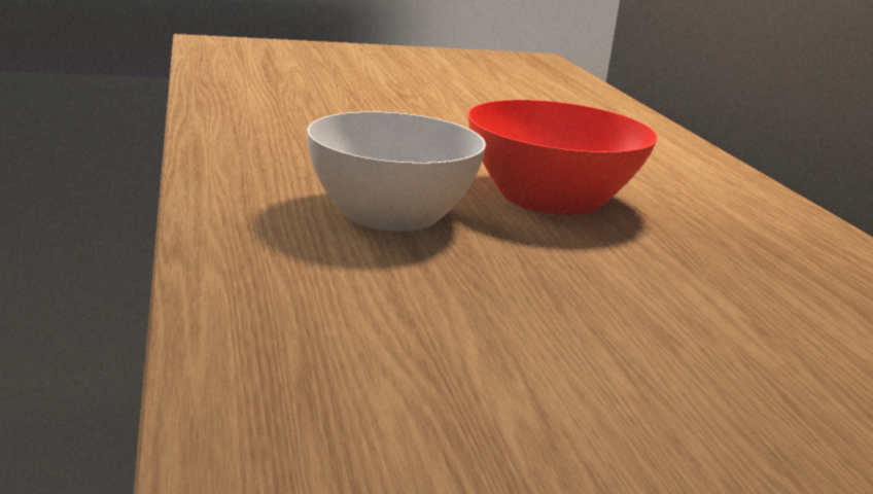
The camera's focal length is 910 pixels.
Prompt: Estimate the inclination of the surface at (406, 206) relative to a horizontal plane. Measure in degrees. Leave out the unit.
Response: 62

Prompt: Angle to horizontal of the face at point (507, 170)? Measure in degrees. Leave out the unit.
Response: 61

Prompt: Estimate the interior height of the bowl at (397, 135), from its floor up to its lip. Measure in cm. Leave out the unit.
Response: 6

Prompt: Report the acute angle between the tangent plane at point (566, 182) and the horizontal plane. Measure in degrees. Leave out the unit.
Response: 61

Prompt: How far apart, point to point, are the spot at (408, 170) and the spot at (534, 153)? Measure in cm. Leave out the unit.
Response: 12

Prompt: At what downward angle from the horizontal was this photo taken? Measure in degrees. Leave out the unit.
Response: 23

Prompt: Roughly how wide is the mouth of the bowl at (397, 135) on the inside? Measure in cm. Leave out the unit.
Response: 13

